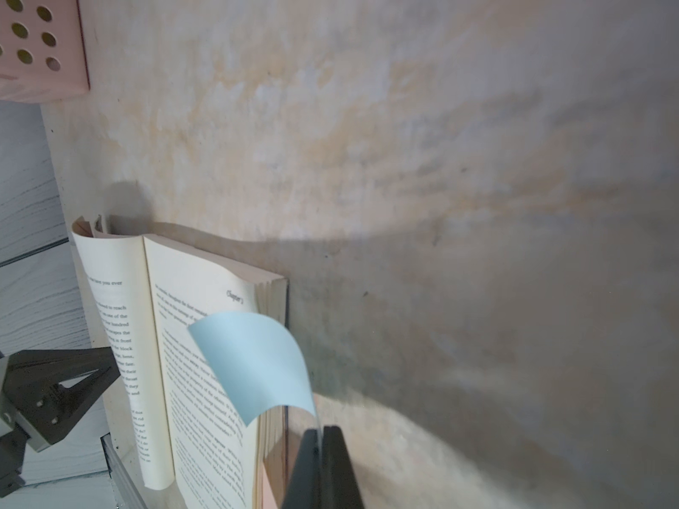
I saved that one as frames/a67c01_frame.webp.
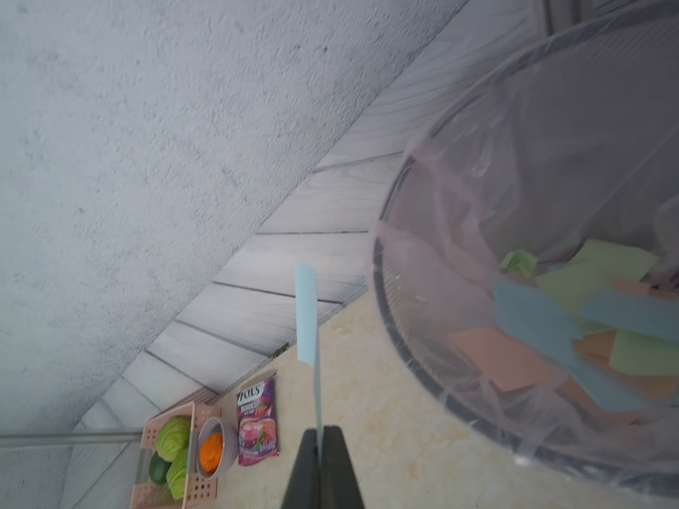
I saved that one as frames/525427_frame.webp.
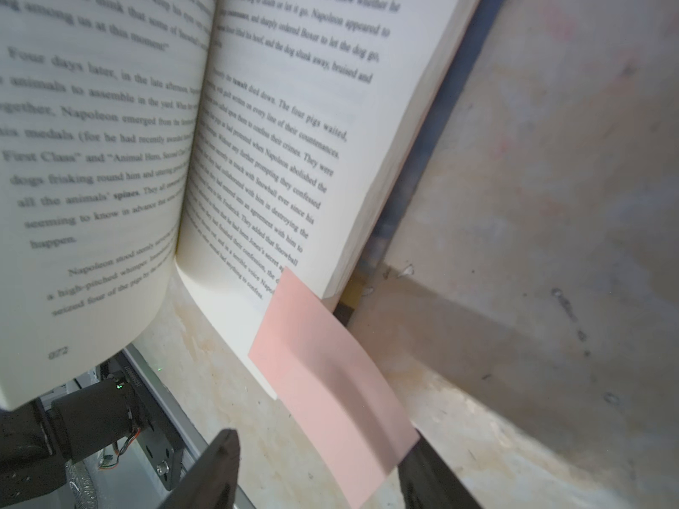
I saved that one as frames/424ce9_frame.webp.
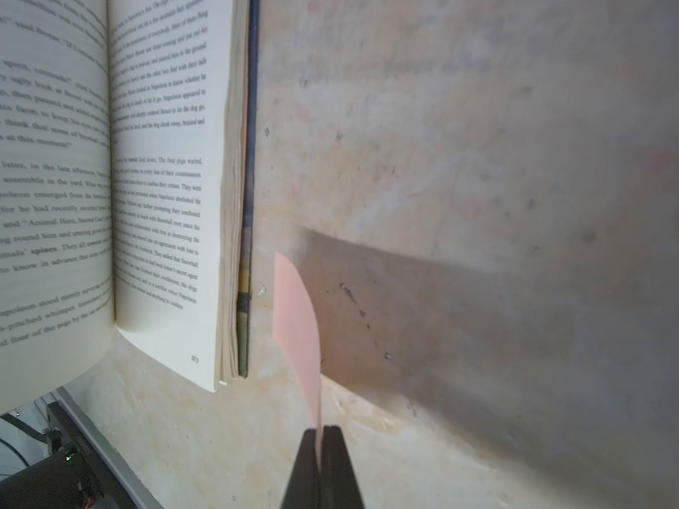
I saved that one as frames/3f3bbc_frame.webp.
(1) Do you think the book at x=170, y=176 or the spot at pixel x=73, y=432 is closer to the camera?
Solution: the book at x=170, y=176
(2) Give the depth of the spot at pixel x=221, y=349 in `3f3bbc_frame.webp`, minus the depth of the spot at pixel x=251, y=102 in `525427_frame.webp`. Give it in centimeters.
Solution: -17 centimetres
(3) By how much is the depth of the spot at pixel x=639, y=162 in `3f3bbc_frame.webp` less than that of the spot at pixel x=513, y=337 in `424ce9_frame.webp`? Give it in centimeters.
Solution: 2 centimetres
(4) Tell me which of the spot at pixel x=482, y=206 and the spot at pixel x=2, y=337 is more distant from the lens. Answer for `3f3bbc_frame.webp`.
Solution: the spot at pixel x=2, y=337
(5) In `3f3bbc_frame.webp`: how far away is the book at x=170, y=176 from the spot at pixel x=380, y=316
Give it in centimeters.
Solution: 13 centimetres
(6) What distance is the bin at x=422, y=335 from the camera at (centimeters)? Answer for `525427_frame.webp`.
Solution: 20 centimetres
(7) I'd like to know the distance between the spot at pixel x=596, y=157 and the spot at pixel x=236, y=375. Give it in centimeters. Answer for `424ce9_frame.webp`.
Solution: 21 centimetres
